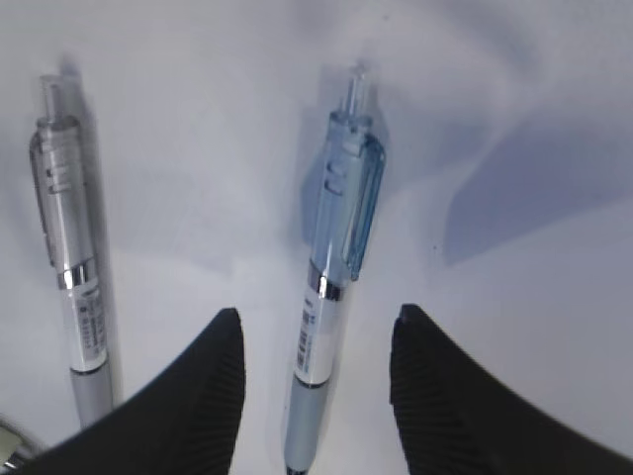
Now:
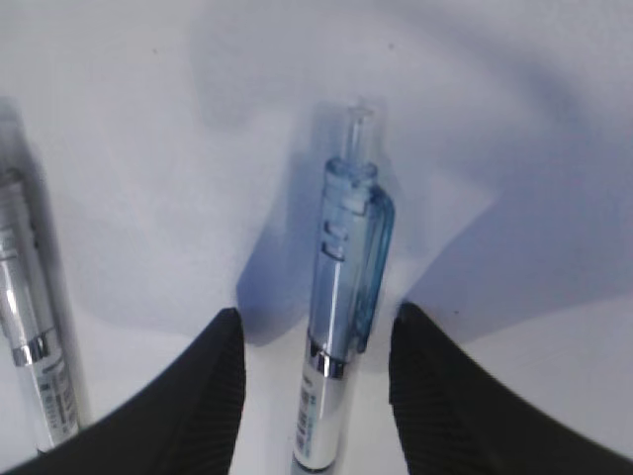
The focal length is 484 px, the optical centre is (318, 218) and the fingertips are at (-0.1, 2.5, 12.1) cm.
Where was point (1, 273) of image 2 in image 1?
[54, 204]
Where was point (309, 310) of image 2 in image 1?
[312, 238]
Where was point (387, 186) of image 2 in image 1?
[379, 134]
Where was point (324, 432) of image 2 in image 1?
[322, 350]
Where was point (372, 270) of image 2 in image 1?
[366, 205]
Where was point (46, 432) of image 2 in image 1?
[80, 354]
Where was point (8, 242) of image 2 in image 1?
[63, 178]
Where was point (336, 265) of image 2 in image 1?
[336, 199]
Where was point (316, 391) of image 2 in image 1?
[315, 311]
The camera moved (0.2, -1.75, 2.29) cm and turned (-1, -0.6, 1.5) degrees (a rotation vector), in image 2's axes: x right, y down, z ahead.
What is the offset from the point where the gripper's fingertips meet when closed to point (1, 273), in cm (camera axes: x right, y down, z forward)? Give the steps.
In image 1: (54, 204)
Lens distortion: small
With the camera's turn undone = (54, 204) rotated by (1, 0.6, -1.5) degrees = (60, 202)
Shift in y = 202 - 273 = -71 px
Pixels from centre = 202 - 218 = -16 px
Depth = (focal length * move down - pixels from centre * move ahead) / shift = (484 * (-1.75) - (-16) * 2.29) / (-71) = (-847 - (-36.64)) / (-71) = -810.36 / (-71) = 11.4 cm
Right of the camera = (x - centre x) * depth / focal length = (1 - 318) * 11.4 / 484 = -7.5 cm
Down from the camera = (y - centre y) * depth / focal length = (273 - 218) * 11.4 / 484 = 1.3 cm
Offset = (right, down, depth) - fingertips = (-7.5, 1.3, 11.4) - (-0.1, 2.5, 12.1) = (-7.4, -1.2, -0.7) cm
Between the fingers? no
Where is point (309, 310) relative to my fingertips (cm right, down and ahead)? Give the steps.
In image 1: (312, 238)
Lens distortion: small
With the camera's turn undone = (312, 238) rotated by (1, 0.6, -1.5) degrees = (317, 230)
Shift in y = 230 - 310 = -80 px
Pixels from centre = 230 - 218 = 12 px
Depth = (focal length * move down - pixels from centre * move ahead) / shift = (484 * (-1.75) - 12 * 2.29) / (-80) = (-847 - 27.48) / (-80) = -874.48 / (-80) = 10.9 cm
Right of the camera = (x - centre x) * depth / focal length = (309 - 318) * 10.9 / 484 = -0.2 cm
Down from the camera = (y - centre y) * depth / focal length = (310 - 218) * 10.9 / 484 = 2.1 cm
Offset = (right, down, depth) - fingertips = (-0.2, 2.1, 10.9) - (-0.1, 2.5, 12.1) = (-0.1, -0.4, -1.2) cm
Between the fingers? yes
